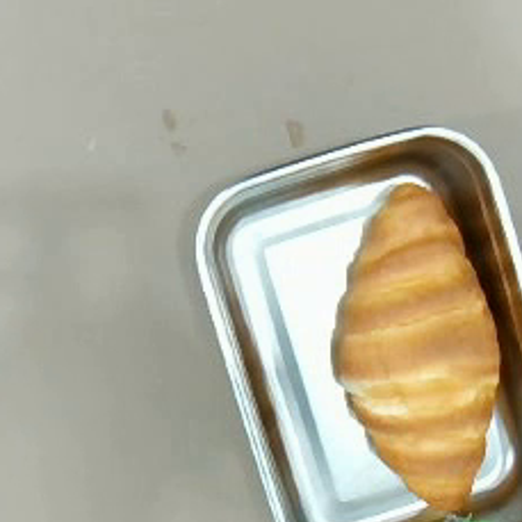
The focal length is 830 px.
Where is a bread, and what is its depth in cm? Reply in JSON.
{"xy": [413, 345], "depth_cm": 33.1}
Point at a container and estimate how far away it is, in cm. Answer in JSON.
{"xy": [276, 240], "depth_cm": 36.9}
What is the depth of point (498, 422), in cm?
36.5
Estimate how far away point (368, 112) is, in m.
0.37
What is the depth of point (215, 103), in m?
0.37
